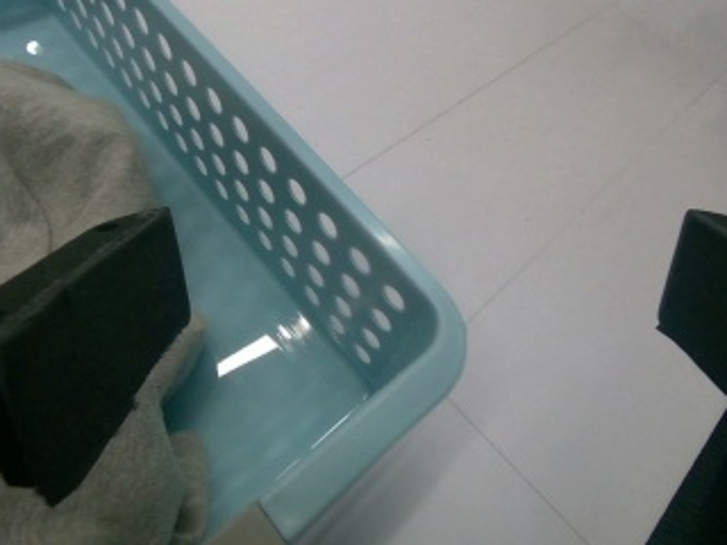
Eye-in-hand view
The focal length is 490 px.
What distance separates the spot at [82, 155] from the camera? about 17.9 centimeters
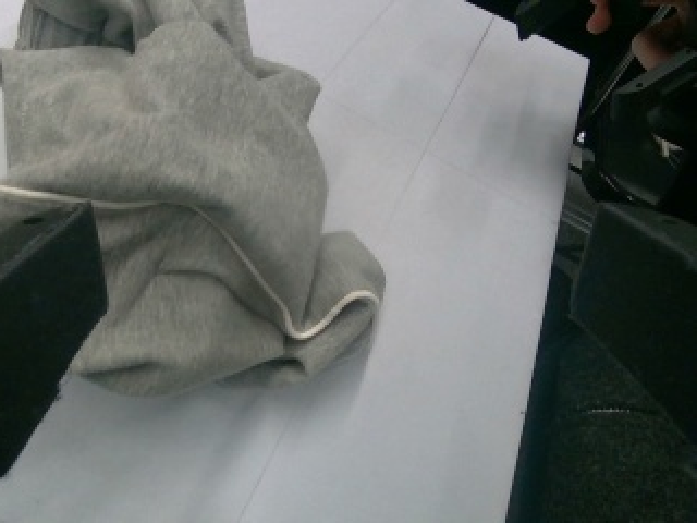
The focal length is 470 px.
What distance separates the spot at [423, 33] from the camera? about 43.9 centimeters
